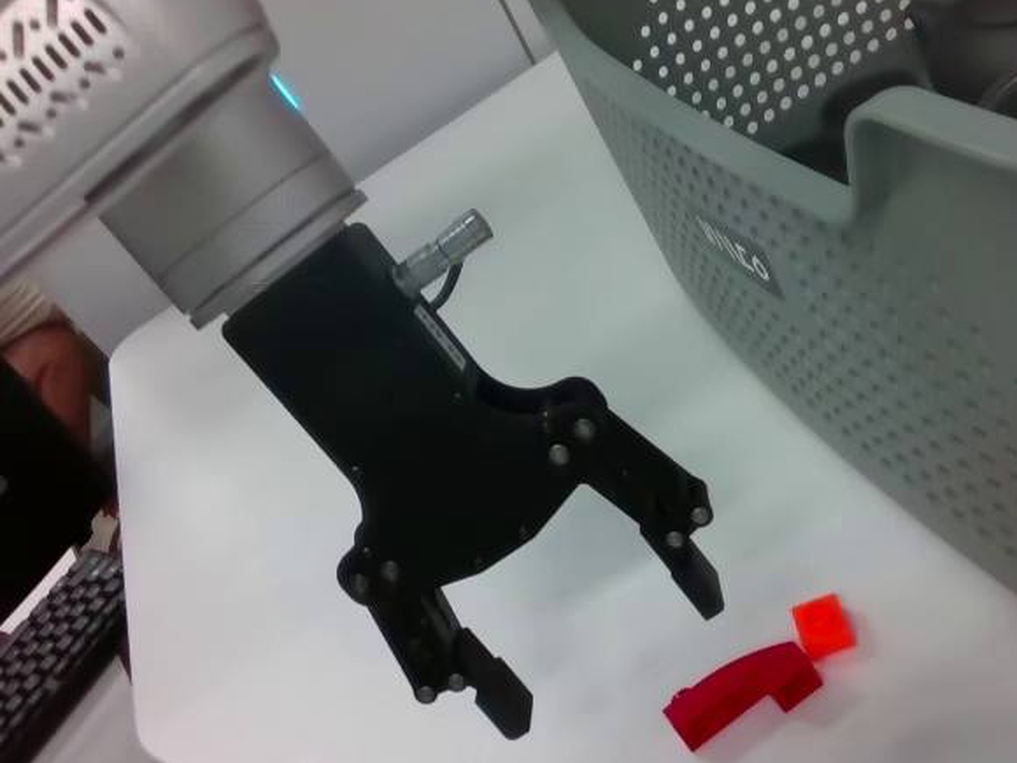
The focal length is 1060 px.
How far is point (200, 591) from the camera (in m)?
0.511
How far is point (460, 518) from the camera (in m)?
0.283
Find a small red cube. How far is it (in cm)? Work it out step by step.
Location: (823, 625)
Edge pixels: (813, 598), (834, 654)
Size in pixels = sqrt((834 - 813)^2 + (654 - 598)^2) = 60 px
Physical size ≈ 1.8 cm
Distance from the camera = focal length * physical size / size in pixels = 1060 * 1.8 / 60 = 31.8 cm
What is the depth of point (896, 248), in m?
0.234
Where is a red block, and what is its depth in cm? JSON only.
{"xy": [742, 695], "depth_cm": 33.8}
